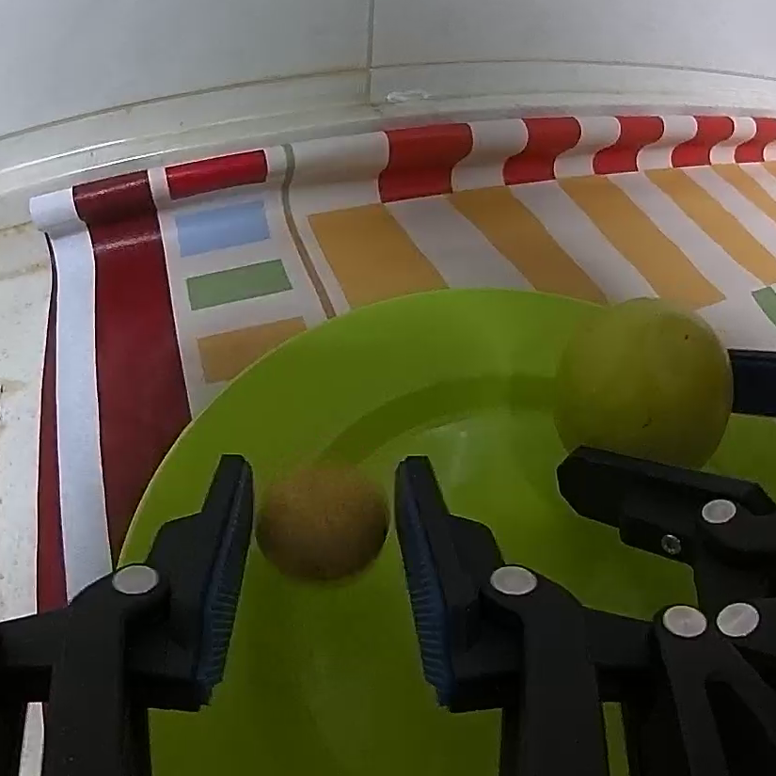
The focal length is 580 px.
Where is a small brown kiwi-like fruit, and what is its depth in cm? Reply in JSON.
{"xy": [320, 520], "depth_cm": 10.3}
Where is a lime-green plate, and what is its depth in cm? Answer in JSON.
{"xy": [292, 769], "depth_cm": 10.4}
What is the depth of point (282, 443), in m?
0.164
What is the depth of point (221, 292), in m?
0.232
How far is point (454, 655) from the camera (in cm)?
6.9
